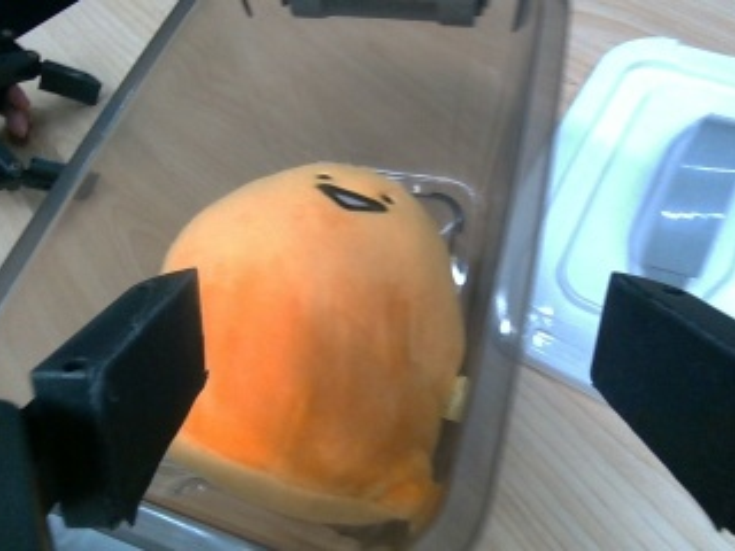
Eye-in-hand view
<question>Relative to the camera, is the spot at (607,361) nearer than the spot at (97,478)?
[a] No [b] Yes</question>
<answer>[a] No</answer>
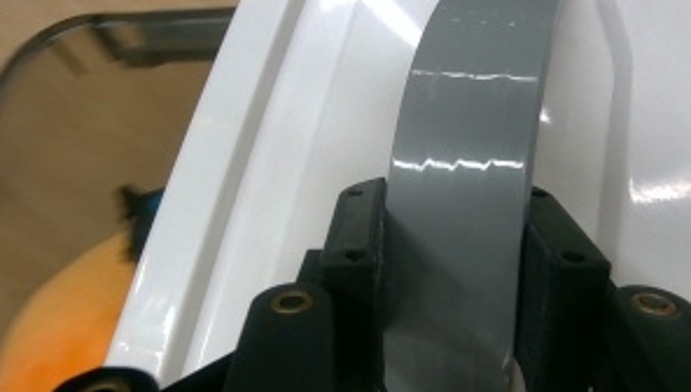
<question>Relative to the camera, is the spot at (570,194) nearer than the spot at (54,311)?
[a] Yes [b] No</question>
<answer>[a] Yes</answer>
